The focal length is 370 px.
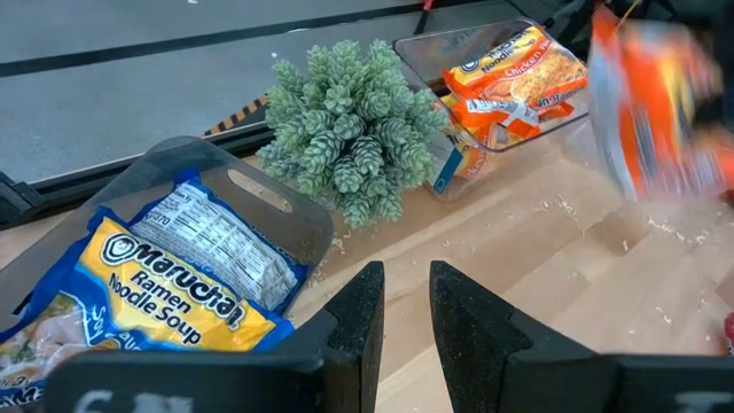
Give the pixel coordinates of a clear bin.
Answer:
[272, 201]

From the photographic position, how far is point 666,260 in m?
0.46

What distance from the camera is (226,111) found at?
58.64 inches

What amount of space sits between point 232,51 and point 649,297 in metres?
1.78

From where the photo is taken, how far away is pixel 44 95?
1302 mm

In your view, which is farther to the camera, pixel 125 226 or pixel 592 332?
pixel 592 332

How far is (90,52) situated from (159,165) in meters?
1.64

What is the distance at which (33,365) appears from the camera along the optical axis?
19.9 centimetres

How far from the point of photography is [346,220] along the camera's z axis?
0.910 ft

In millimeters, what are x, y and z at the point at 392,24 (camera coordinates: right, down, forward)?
(127, -1065, 2120)

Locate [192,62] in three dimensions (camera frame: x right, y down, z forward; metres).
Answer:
(-0.763, -0.632, 1.575)

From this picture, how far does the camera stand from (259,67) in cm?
167.2

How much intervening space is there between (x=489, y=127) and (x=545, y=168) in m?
0.21

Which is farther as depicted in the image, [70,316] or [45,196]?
[45,196]

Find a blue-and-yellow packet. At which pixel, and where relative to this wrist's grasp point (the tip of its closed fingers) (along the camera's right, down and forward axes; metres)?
(172, 286), offset (-0.129, 0.026, 0.112)

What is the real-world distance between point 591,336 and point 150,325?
15.20 inches

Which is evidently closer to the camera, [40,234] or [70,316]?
[70,316]

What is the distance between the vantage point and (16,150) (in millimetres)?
1173

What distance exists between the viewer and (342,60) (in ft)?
0.88
